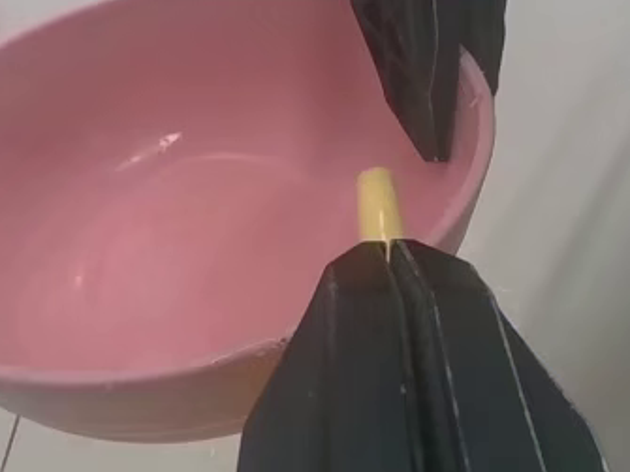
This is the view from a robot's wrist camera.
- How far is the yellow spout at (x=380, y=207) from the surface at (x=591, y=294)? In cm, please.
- 23.5 cm
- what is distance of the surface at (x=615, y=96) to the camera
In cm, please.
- 38.1 cm
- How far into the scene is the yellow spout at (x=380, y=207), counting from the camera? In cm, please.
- 11.5 cm
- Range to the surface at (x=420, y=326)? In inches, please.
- 2.9 in
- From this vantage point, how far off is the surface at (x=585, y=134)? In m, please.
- 0.372 m
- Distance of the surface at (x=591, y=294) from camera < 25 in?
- yes
